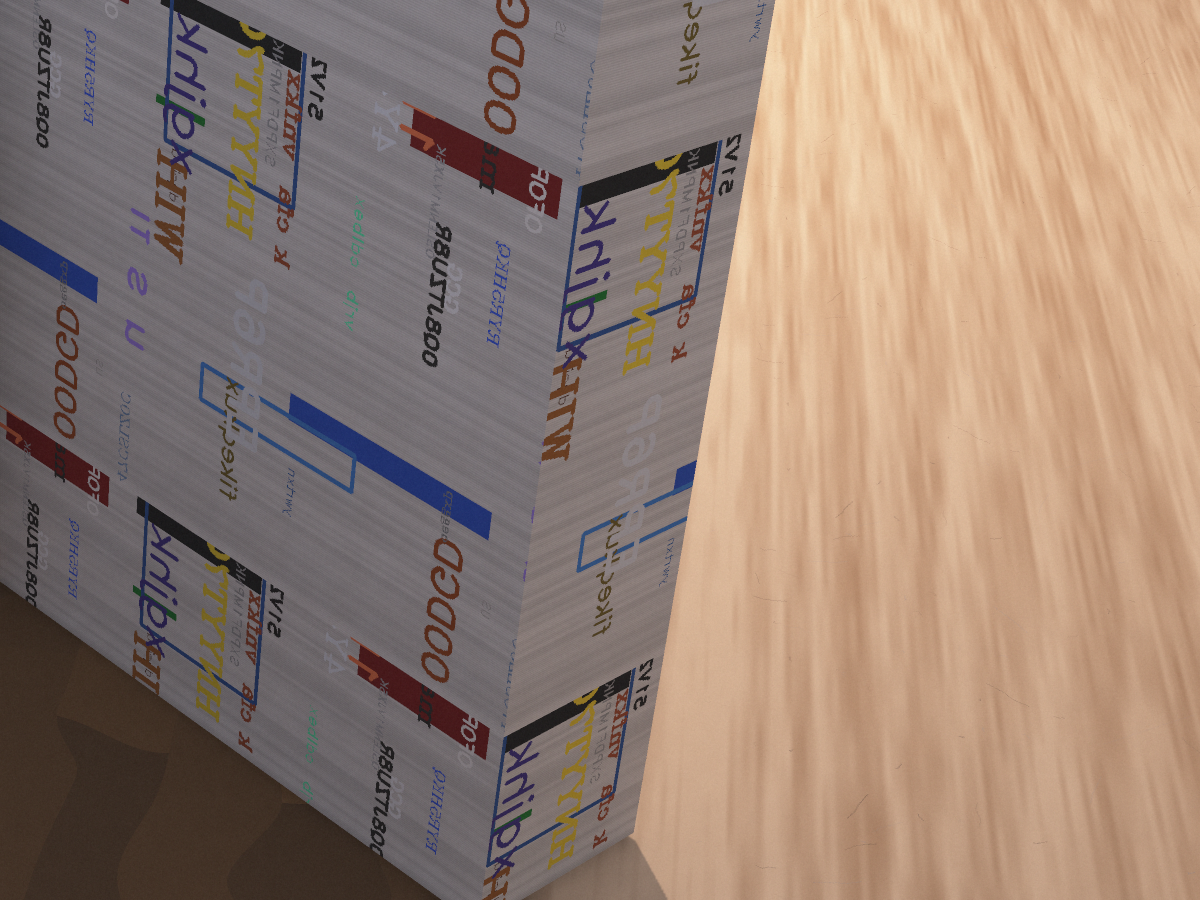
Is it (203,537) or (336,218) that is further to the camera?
(203,537)

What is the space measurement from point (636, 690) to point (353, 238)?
0.132 metres

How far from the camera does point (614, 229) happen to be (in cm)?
52.9

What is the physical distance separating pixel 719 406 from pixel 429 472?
0.292m

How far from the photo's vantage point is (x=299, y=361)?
1.933 ft

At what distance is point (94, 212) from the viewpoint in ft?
2.053

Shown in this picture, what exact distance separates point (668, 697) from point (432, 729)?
4.70 inches

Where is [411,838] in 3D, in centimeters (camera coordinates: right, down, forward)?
(-4.5, 9.3, 61.4)

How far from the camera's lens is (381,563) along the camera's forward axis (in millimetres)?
591

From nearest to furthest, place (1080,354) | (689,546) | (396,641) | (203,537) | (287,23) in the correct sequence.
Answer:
(287,23) → (396,641) → (203,537) → (689,546) → (1080,354)

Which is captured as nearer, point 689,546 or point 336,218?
point 336,218

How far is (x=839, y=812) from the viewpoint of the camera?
66.5 cm

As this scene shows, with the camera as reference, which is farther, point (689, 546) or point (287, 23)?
point (689, 546)

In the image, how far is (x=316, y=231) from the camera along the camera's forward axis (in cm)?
57.2

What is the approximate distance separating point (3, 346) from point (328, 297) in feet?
0.440

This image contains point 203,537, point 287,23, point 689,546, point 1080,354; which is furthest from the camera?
point 1080,354

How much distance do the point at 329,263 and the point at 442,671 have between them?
0.317 ft

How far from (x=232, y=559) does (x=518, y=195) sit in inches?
5.90

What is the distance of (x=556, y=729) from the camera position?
23.44 inches

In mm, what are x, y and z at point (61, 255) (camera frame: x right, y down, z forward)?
(-134, -48, 640)

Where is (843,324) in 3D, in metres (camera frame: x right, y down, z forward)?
(0.087, -0.045, 0.917)

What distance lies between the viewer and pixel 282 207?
57.7 cm

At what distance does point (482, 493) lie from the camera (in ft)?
1.837
